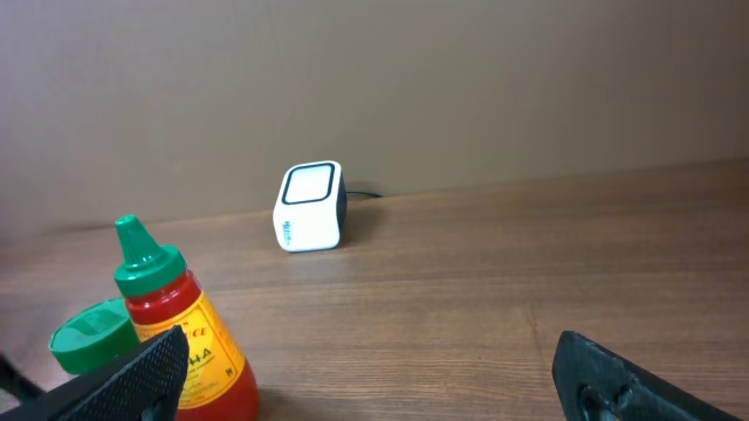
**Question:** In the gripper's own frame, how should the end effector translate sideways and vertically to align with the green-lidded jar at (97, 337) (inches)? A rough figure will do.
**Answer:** It's 8 in left and 6 in down in the gripper's frame.

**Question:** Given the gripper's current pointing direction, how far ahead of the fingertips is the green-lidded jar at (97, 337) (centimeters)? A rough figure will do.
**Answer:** Around 15 cm to go.

